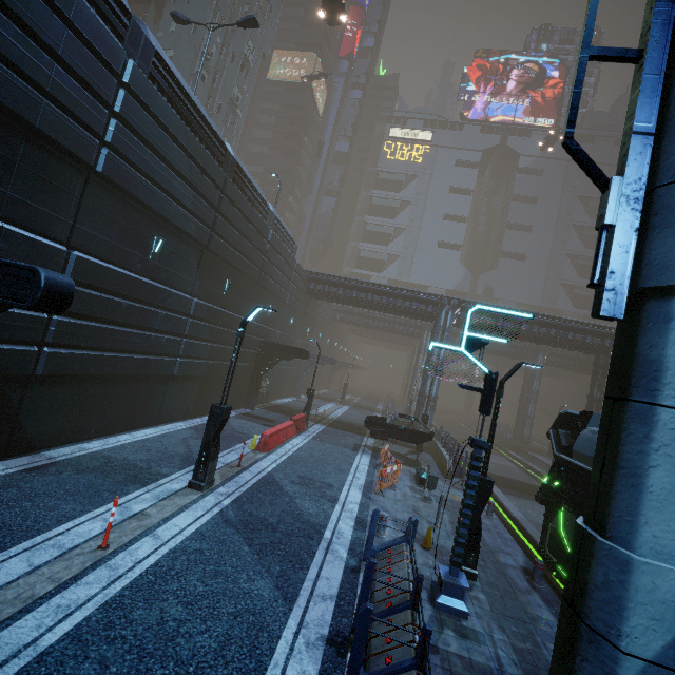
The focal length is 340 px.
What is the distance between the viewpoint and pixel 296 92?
59719mm

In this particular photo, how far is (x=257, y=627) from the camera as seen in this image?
557 centimetres

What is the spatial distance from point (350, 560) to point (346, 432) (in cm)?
1511

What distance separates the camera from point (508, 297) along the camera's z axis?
6650 centimetres

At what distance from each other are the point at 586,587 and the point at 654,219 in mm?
3044

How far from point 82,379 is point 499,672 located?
42.3 feet

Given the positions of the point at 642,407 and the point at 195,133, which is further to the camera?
the point at 195,133

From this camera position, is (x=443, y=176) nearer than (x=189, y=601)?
No

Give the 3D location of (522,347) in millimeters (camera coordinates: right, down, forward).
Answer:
(22743, 1231, 41469)

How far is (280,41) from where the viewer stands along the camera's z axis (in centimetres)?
6162

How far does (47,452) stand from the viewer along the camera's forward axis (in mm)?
9992

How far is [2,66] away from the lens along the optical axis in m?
7.18

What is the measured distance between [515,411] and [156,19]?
287ft

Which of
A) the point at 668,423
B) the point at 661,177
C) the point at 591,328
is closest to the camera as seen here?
the point at 668,423

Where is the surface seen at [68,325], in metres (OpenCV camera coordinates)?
(-7.83, -0.35, 9.80)

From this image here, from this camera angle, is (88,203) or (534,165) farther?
(534,165)

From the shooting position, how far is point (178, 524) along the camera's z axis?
26.0 feet

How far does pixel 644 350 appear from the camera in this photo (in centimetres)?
272

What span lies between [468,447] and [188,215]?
3428 centimetres

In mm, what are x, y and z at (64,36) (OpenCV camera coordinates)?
(-6601, -7291, 8172)

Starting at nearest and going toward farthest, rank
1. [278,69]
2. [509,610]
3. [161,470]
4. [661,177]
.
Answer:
[661,177]
[509,610]
[161,470]
[278,69]

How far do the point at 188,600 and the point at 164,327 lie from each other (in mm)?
10443

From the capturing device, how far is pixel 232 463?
41.1ft
